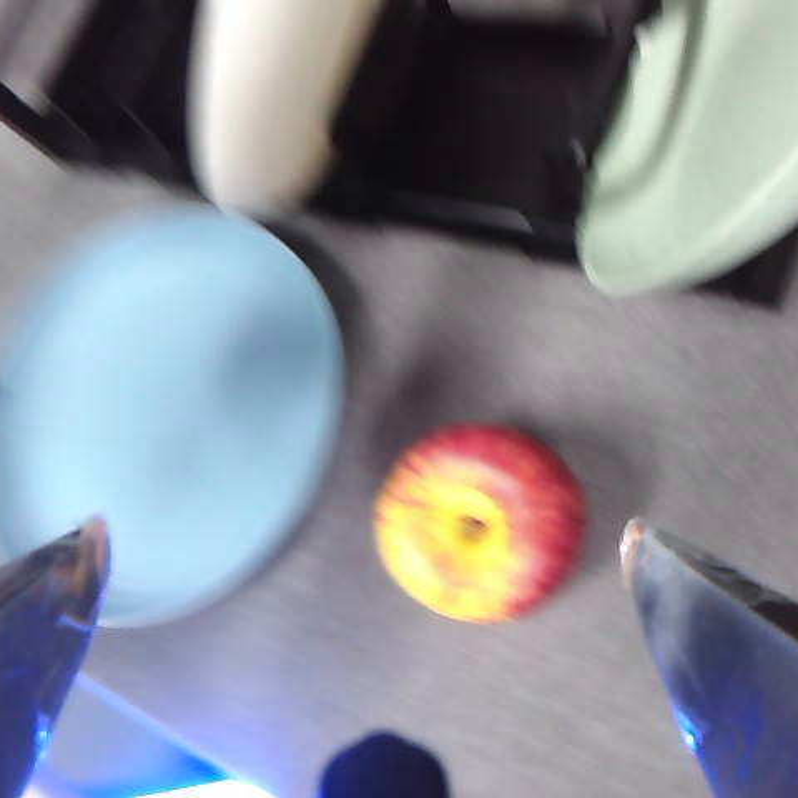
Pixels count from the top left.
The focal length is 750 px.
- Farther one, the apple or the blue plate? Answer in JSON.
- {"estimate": "blue plate"}
